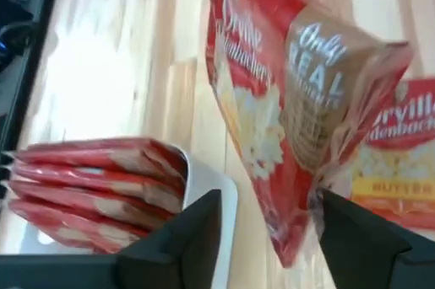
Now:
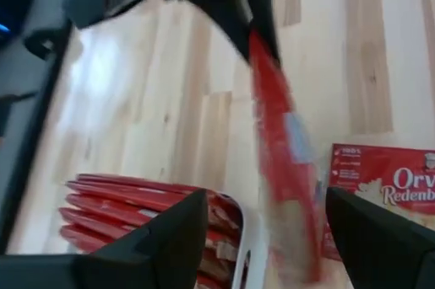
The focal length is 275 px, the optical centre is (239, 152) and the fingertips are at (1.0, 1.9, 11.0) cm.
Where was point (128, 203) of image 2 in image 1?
[69, 164]
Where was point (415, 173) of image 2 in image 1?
[384, 108]
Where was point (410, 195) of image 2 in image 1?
[379, 132]
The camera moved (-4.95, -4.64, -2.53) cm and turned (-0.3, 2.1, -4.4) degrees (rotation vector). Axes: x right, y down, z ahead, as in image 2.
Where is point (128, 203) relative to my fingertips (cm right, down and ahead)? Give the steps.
Same point in image 1: (69, 164)
Lens distortion: small
Without the rotation = (69, 164) rotated by (0.3, -2.1, 4.4) degrees = (54, 149)
Shift in x = 54 − 128 = -74 px
Pixels from centre = 54 − 239 = -185 px
Depth = (focal length × move right − pixels from centre × move ahead) / shift = (275 × (-4.95) − (-185) × (-2.53)) / (-74) = (-1361.25 − 468.05) / (-74) = -1829.3 / (-74) = 24.7 cm
Right of the camera = (x − centre x) × depth / focal length = (128 − 239) × 24.7 / 275 = -10.0 cm
Down from the camera = (y − centre y) × depth / focal length = (203 − 152) × 24.7 / 275 = 4.6 cm
Offset = (right, down, depth) − fingertips = (-10.0, 4.6, 24.7) − (1.0, 1.9, 11.0) = (-11.0, 2.7, 13.7) cm
Would the fingertips close on that exact spot? no
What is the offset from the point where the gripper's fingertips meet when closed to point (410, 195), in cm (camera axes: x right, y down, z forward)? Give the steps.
Same point in image 1: (379, 132)
Lens distortion: small
Without the rotation = (379, 132) rotated by (0.3, -2.1, 4.4) degrees = (368, 141)
Shift in y = 141 − 195 = -54 px
Pixels from centre = 141 − 152 = -11 px
Depth = (focal length × move down − pixels from centre × move ahead) / shift = (275 × (-4.64) − (-11) × (-2.53)) / (-54) = (-1276 − 27.83) / (-54) = -1303.83 / (-54) = 24.1 cm
Right of the camera ≈ 15.2 cm
Down from the camera ≈ 3.8 cm
Offset = (right, down, depth) − fingertips = (15.2, 3.8, 24.1) − (1.0, 1.9, 11.0) = (14.2, 1.9, 13.1) cm
Would the fingertips close on that exact spot? no
